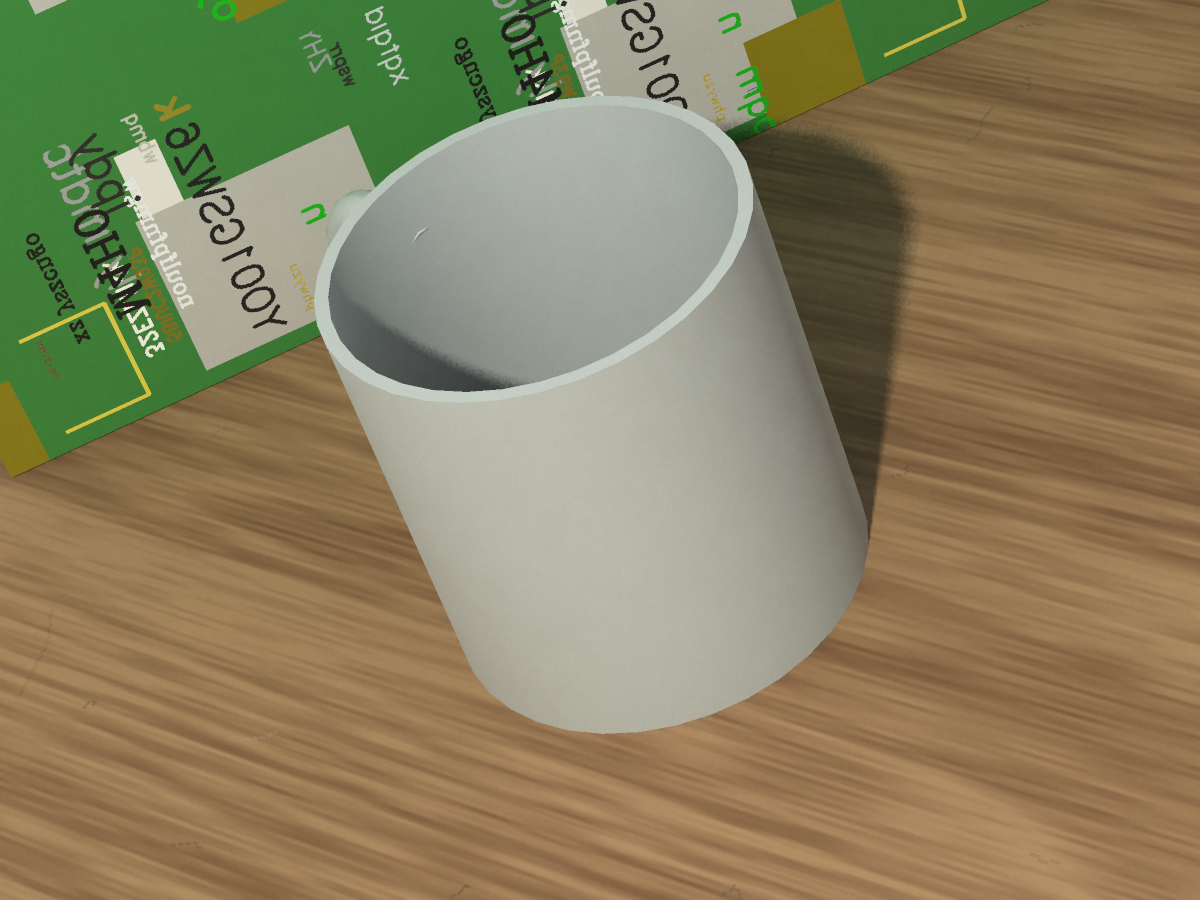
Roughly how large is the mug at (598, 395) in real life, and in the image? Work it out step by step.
True size ~ 13.1 cm
Opposite edges: (478, 123), (735, 702)
Apparent size = sqrt((735 - 478)**2 + (702 - 123)**2) = 633 px
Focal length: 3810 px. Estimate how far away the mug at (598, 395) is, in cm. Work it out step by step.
Depth = focal length * true size / apparent size = 3810 * 13.1 / 633 = 78.8 cm
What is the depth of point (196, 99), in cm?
86.4
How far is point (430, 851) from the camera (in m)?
0.779
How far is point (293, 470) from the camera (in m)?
0.880
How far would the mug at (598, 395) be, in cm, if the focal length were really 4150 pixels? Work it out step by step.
Depth = focal length * true size / apparent size = 4150 * 13.1 / 633 = 85.9 cm
